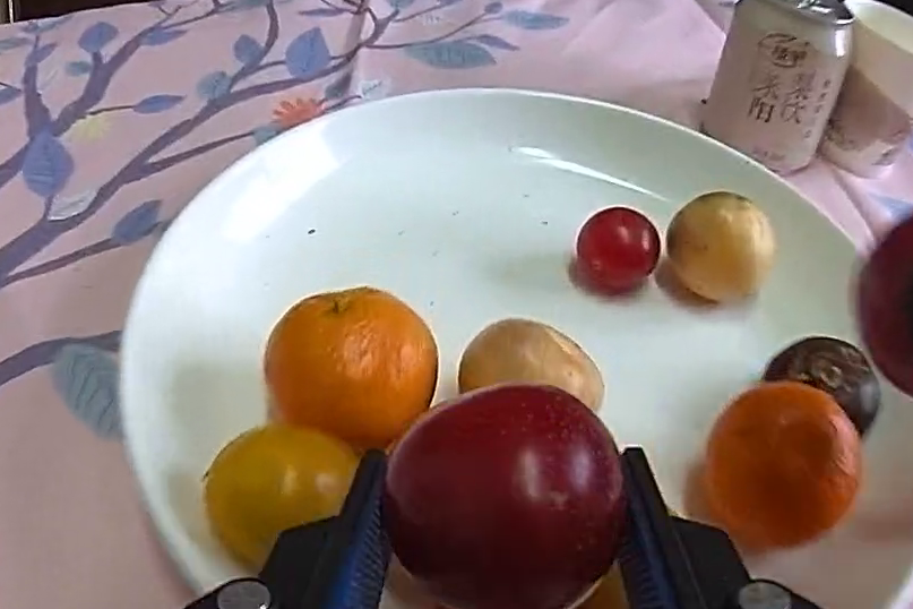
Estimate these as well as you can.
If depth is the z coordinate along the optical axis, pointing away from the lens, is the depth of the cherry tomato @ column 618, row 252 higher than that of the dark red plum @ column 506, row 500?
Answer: yes
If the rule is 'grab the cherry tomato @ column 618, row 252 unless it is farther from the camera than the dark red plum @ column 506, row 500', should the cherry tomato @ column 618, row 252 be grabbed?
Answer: no
